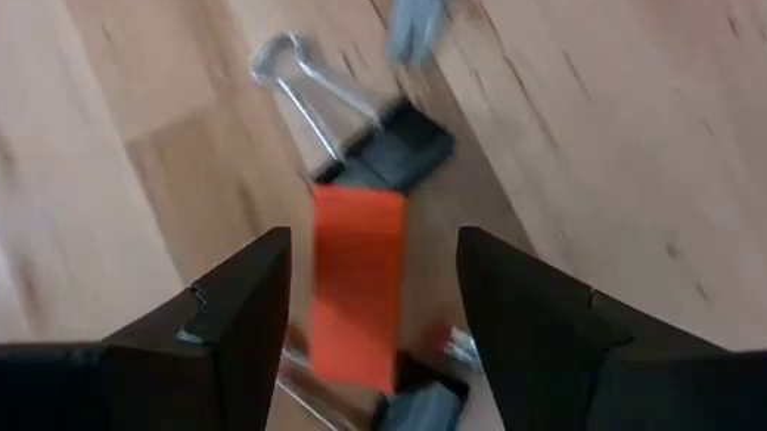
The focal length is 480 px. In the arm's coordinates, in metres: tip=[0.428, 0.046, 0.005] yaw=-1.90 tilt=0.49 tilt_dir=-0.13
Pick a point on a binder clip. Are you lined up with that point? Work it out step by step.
Binder clip: at (394, 152)
Where the gripper would land: (385, 252)
Offset right in the image: about 0.003 m
Offset up in the image: about 0.025 m
Image right, in the arm's axes = (cos(yaw), sin(yaw)) = (cos(-1.90), sin(-1.90)) = (-0.323, -0.946)
Image up, in the arm's axes = (-sin(yaw), cos(yaw)) = (0.946, -0.323)
Move = offset right * image right + offset up * image up = 0.003 * (-0.323, -0.946) + 0.025 * (0.946, -0.323) = (0.023, -0.011) m
Target = tip + move = (0.428, 0.046) + (0.023, -0.011) = (0.451, 0.035) m
Distance to move = sqrt(0.023^2 + (-0.011)^2) = 0.025 m
Lined up (within 0.02 m)? 0.025 >= 0.02, so no
